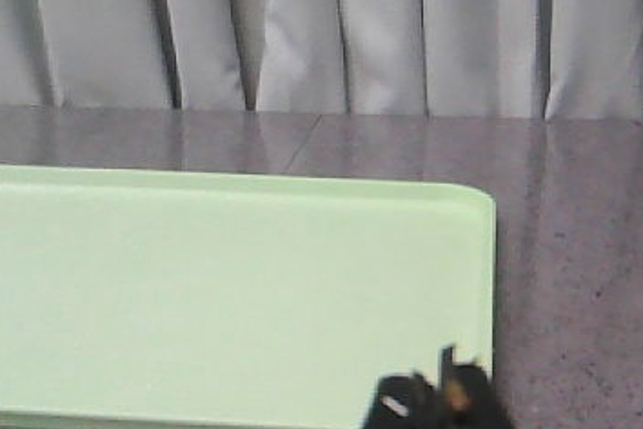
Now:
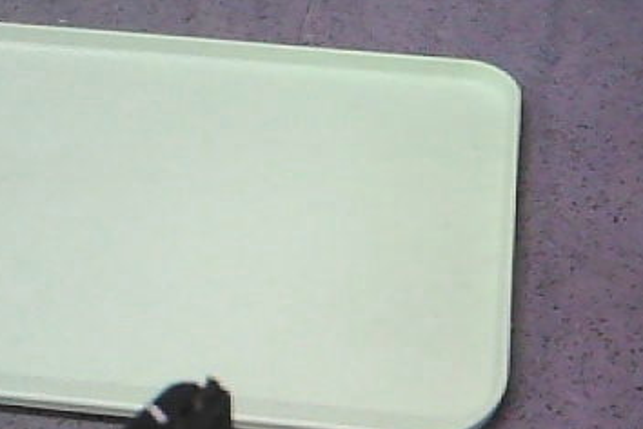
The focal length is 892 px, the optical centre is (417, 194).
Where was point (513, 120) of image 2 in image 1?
[489, 225]
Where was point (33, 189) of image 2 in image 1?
out of view
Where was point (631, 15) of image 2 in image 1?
[599, 170]
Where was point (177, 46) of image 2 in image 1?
[156, 181]
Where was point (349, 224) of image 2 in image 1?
[321, 296]
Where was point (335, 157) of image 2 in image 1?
[308, 252]
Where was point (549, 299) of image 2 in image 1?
[534, 348]
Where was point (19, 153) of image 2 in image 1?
out of view
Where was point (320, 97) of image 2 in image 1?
[296, 215]
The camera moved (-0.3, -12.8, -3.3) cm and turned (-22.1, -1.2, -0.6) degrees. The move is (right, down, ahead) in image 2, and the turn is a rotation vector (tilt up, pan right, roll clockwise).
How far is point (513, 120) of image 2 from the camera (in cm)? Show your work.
In image 1: (489, 225)
Lens distortion: small
Without the rotation = (489, 225) rotated by (22.1, 1.2, 0.6) degrees = (515, -132)
Shift in y = -132 - 120 = -252 px
Pixels from centre = -132 - 194 = -326 px
Depth = (focal length * move down - pixels from centre * move ahead) / shift = (892 * (-12.8) - (-326) * (-3.3)) / (-252) = (-11417.6 - 1075.8) / (-252) = -12493.4 / (-252) = 49.6 cm
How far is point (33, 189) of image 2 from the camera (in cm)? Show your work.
In image 1: out of view, so can't triangulate
Depth ~ 45.0 cm
